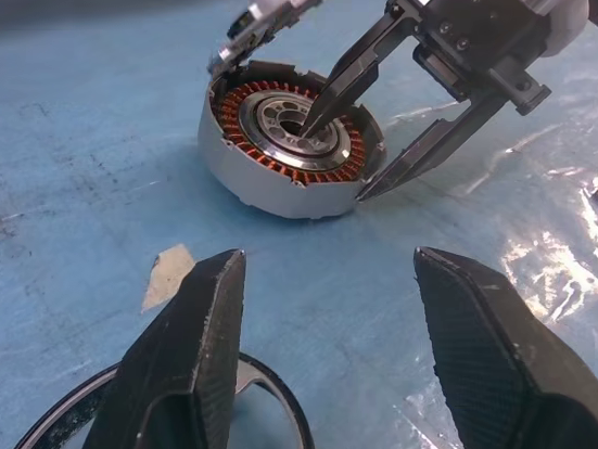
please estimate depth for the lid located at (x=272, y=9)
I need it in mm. 193
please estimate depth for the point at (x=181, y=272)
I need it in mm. 179
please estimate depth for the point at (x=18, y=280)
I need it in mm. 168
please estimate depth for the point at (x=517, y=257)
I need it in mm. 207
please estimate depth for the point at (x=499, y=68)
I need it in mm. 173
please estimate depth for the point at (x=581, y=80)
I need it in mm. 369
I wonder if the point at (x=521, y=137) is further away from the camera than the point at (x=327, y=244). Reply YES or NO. YES
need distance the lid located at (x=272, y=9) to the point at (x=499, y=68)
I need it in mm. 101
